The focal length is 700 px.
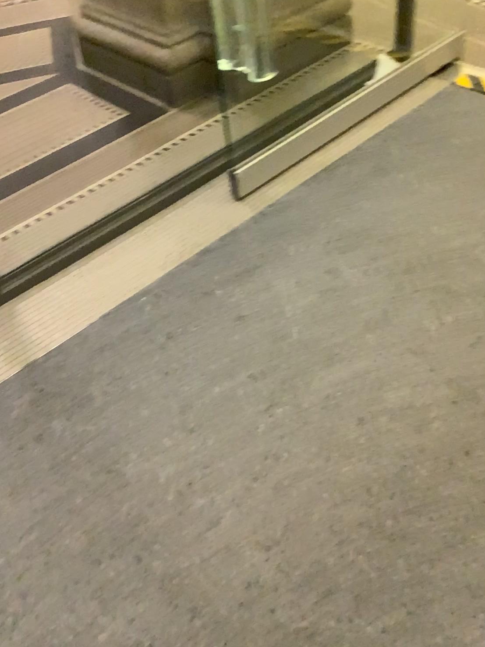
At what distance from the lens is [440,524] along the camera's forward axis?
4.71ft

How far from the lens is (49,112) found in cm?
289

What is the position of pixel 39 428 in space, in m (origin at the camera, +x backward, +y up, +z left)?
(-1.73, -0.26, 0.49)

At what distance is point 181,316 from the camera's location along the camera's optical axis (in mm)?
1959

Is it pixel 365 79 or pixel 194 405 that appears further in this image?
pixel 365 79

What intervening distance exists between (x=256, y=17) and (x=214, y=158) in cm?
76

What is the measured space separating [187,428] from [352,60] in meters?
2.02

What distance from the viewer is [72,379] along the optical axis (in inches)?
72.2

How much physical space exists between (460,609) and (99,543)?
0.73 meters

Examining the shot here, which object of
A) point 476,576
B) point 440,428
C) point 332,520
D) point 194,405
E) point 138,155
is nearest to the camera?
point 476,576

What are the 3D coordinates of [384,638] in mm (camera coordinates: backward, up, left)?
(-1292, -575, -260)

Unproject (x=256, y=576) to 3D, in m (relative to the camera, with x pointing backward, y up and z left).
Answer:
(-1.41, -0.50, -0.03)

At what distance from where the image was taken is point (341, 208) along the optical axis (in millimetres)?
2242

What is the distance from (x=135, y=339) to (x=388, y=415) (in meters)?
0.71

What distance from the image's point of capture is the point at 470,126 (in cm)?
252

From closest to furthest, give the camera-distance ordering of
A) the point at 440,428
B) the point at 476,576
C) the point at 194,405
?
the point at 476,576 → the point at 440,428 → the point at 194,405

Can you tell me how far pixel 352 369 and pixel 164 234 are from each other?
0.82m

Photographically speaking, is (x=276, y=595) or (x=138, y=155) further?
(x=138, y=155)

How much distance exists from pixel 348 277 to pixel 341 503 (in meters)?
0.73

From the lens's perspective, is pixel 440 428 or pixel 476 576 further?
pixel 440 428

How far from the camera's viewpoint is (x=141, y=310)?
1997mm

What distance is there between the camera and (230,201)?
232cm

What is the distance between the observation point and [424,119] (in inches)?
102
